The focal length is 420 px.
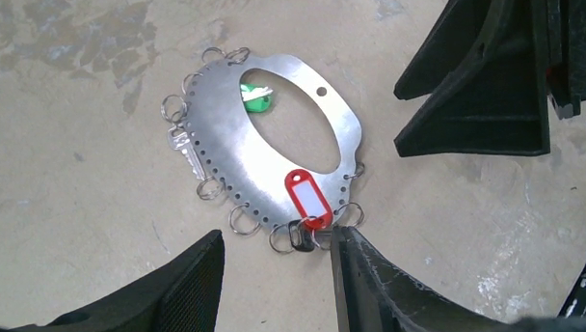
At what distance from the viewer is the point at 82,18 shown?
0.389 meters

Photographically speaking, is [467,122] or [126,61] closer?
[467,122]

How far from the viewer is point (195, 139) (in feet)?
1.132

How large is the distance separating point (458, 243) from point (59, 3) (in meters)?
0.416

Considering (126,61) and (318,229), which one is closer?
(318,229)

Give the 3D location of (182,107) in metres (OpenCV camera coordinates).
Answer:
(-0.094, -0.050, 0.355)

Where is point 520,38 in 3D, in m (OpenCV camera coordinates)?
(0.101, -0.056, 0.178)

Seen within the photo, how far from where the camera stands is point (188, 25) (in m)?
0.382

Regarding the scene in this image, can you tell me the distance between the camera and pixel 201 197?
329 millimetres

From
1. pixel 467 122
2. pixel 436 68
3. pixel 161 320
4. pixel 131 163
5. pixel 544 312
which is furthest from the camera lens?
pixel 131 163

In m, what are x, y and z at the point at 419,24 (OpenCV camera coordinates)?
(0.116, -0.129, 0.373)

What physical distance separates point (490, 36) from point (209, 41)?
10.23 inches

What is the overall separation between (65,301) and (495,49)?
0.325 metres

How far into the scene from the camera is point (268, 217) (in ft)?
1.051

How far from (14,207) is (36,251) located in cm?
4.2

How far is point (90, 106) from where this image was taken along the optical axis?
0.359 metres

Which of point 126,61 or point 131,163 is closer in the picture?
point 131,163

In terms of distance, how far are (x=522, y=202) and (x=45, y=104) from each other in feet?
1.327

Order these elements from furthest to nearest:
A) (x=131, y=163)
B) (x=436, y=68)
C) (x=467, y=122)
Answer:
1. (x=131, y=163)
2. (x=436, y=68)
3. (x=467, y=122)

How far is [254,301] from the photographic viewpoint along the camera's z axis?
11.92 inches

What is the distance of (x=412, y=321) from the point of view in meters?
0.069

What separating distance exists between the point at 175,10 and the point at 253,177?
0.597ft

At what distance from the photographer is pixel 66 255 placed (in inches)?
12.56
